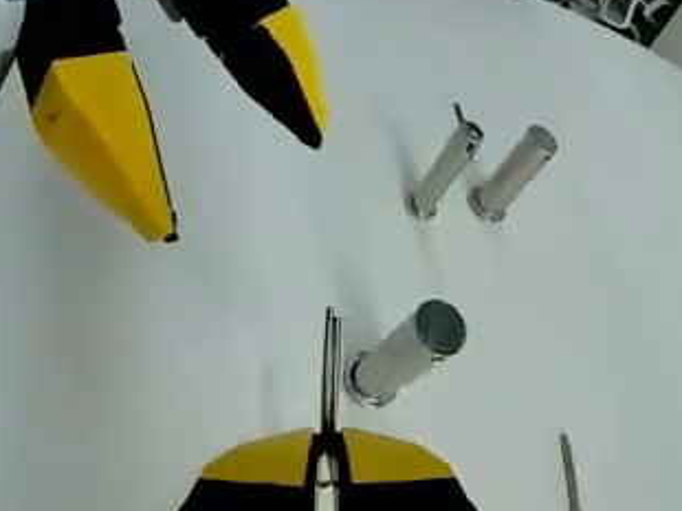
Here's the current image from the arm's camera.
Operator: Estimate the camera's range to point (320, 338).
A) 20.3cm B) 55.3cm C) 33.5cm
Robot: A) 20.3cm
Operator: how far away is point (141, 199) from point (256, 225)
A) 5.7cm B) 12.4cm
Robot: B) 12.4cm
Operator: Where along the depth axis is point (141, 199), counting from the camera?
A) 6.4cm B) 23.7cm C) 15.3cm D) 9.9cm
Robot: D) 9.9cm
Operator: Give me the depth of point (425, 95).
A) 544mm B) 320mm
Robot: B) 320mm
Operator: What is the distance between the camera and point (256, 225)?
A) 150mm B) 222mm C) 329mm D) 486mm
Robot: B) 222mm
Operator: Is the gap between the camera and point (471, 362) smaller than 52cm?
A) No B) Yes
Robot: B) Yes
